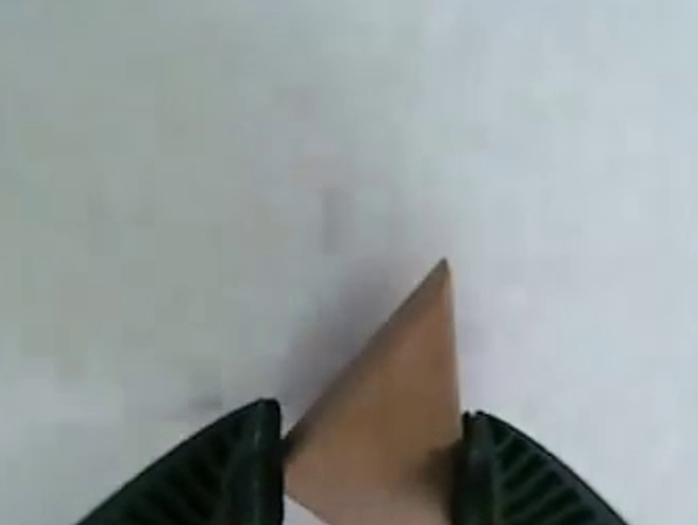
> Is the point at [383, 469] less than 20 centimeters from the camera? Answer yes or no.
Yes.
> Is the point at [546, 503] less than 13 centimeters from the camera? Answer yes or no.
Yes.
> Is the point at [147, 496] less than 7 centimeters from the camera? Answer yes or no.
No.
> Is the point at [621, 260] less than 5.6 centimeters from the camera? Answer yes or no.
No.
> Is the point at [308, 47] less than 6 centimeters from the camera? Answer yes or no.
No.
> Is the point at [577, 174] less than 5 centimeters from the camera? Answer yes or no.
No.
